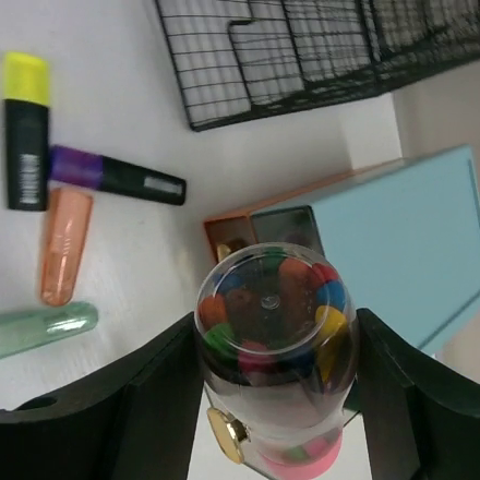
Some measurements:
1. How much does the orange pen measure along its longest side?
A) 8.3 centimetres
B) 15.8 centimetres
C) 30.1 centimetres
D) 57.3 centimetres
A)
2. Please tell me how long the yellow-capped highlighter is.
A) 10.3 centimetres
B) 5.8 centimetres
C) 32.6 centimetres
D) 18.4 centimetres
A)
3. Teleop here, how wide is the purple marker so I can set the jaws?
A) 2.5 centimetres
B) 3.8 centimetres
A)
